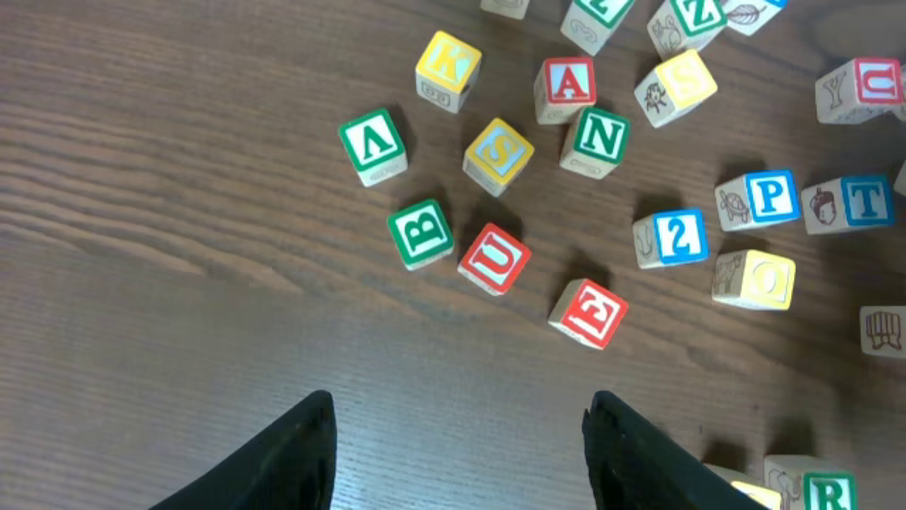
If I put my fingers on the left side of the yellow cube at [756, 275], from the camera's view, are they between the yellow cube at [756, 275] and the red-edged block at [499, 255]?
=> Yes
If the image is split into two equal columns numbered 0 and 1 from the left, which holds the yellow cube at [756, 275], column 1 or column 0?
=> Column 1
